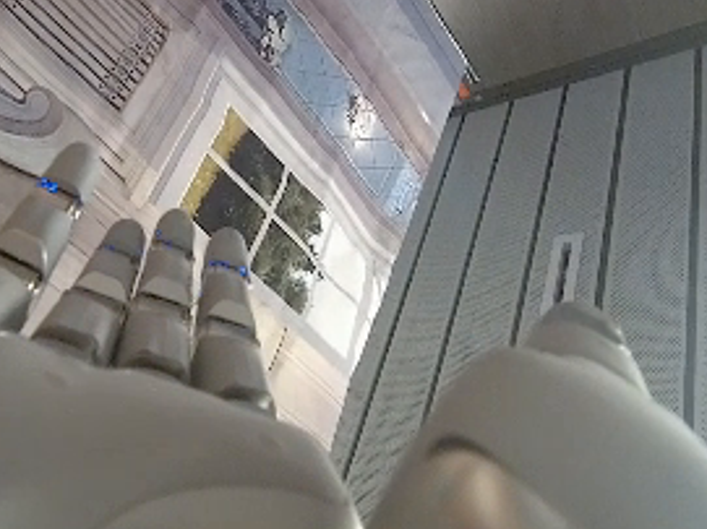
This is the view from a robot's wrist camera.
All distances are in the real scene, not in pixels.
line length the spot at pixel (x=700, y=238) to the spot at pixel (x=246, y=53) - 1.1 m
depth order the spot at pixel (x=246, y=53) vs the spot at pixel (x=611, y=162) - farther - the spot at pixel (x=611, y=162)
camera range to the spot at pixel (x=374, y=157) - 1.0 m
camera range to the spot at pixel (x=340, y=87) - 0.9 m
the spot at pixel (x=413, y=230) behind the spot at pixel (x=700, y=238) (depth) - 0.5 m
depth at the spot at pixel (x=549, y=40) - 2.0 m
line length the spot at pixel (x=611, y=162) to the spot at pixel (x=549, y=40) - 0.6 m
